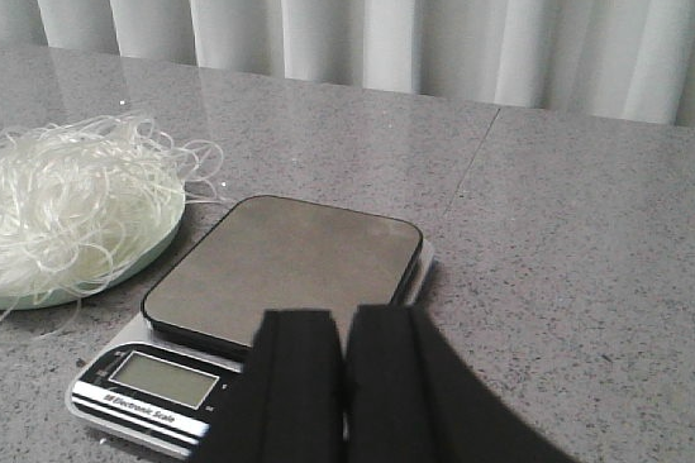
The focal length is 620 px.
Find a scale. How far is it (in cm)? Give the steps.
Position in the image: (280, 253)
Edges: (81, 418), (378, 216)
Size in pixels = √((378 − 81)² + (418 − 216)²) = 359 px
Actual size ≈ 21.4 cm
Distance from the camera = focal length × actual size ÷ size in pixels = 620 × 21.4 ÷ 359 = 37.0 cm
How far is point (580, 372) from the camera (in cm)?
35.2
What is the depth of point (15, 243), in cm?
39.7
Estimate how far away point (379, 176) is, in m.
0.55
